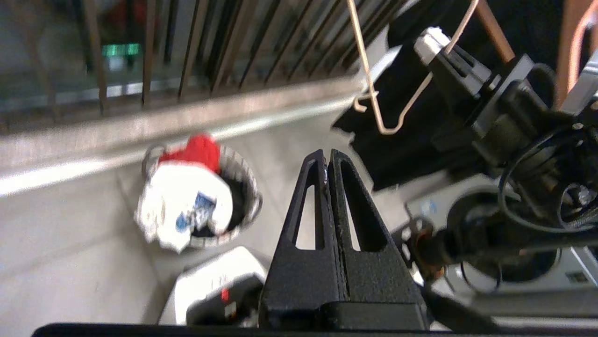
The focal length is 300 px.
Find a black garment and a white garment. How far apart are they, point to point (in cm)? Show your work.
Black garment: pixel (399, 156), depth ≈ 100.0 cm
White garment: pixel (181, 181), depth ≈ 95.2 cm
Difference in the image plane ≈ 70.5 cm
Depth difference = 100.0 − 95.2 = 4.8 cm
Distance = √(difference in the image plane² + depth difference²) = √(70.5² + 4.8²) = 70.7 cm
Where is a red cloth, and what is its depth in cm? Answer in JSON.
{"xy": [202, 150], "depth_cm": 107.8}
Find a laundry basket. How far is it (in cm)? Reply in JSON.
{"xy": [235, 170], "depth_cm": 119.0}
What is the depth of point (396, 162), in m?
1.02
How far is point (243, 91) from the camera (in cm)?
132.8
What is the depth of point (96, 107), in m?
1.02
